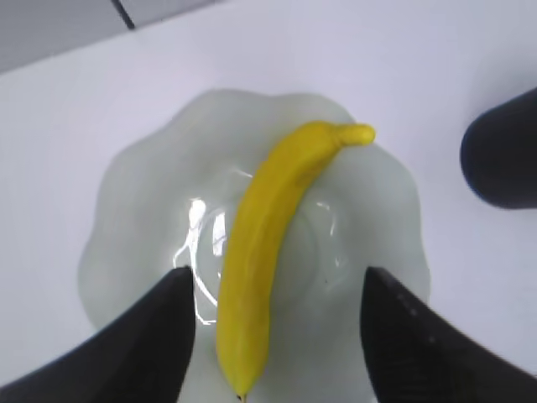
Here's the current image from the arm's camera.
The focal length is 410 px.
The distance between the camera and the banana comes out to 285 millimetres.
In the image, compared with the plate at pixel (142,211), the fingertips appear lower.
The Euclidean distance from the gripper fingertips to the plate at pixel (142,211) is 185 millimetres.
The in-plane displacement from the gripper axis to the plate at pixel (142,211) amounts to 90 millimetres to the left and 45 millimetres down.
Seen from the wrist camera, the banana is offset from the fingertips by 6 millimetres to the left.
